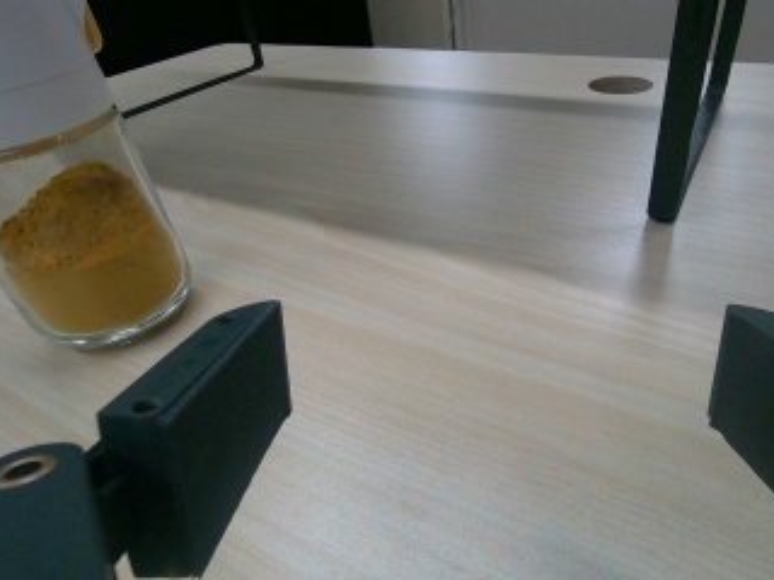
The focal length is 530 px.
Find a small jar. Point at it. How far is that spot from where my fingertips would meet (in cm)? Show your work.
Where the fingertips would meet: at (491, 320), depth ≈ 11.2 cm
Small jar: at (52, 206), depth ≈ 19.9 cm
Ahead = object depth - fingertip depth = 19.9 - 11.2 = 8.7 cm
Right of the fingertips ≈ -16.1 cm
Down from the fingertips ≈ -3.8 cm
Straight-line distance = √(ahead² + right² + down²) = √(8.7² + (-16.1)² + (-3.8)²) = 18.7 cm
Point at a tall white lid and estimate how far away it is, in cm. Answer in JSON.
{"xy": [20, 78], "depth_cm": 17.9}
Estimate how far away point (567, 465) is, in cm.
17.3
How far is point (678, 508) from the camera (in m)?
0.16
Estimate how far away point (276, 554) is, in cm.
15.6
